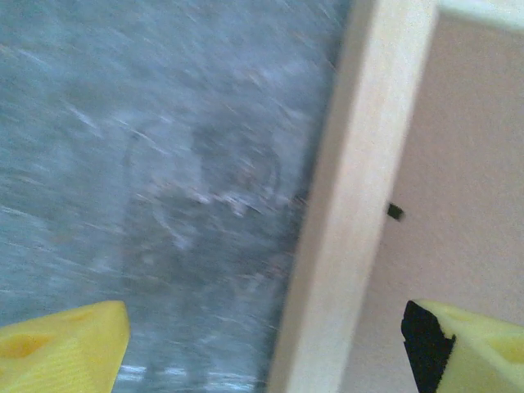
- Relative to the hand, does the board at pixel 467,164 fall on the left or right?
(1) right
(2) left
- (1) right
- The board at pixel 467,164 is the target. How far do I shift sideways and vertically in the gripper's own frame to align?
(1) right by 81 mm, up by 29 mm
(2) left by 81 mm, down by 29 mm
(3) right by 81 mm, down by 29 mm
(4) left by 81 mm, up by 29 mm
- (1) right by 81 mm, up by 29 mm
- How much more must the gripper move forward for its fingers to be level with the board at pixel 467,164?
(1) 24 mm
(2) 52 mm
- (2) 52 mm
